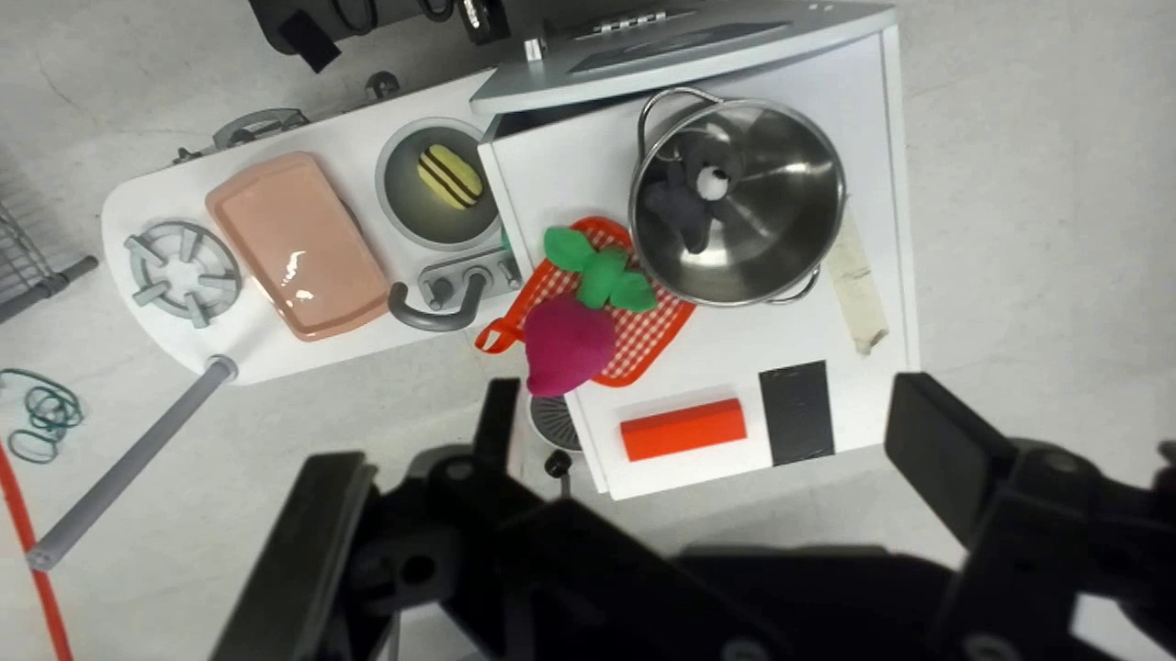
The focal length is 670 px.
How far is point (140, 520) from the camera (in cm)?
160.5
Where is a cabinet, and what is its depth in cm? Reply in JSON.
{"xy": [727, 353], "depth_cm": 48.0}
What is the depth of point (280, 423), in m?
1.488
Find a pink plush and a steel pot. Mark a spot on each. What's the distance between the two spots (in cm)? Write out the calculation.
Pink plush: at (567, 341), depth ≈ 42.1 cm
Steel pot: at (785, 206), depth ≈ 40.1 cm
Difference in the image plane ≈ 15.4 cm
Depth difference = 42.1 − 40.1 = 2.0 cm
Distance = √(difference in the image plane² + depth difference²) = √(15.4² + 2.0²) = 15.5 cm
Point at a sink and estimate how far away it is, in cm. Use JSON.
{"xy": [411, 206], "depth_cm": 82.2}
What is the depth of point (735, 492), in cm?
157.7
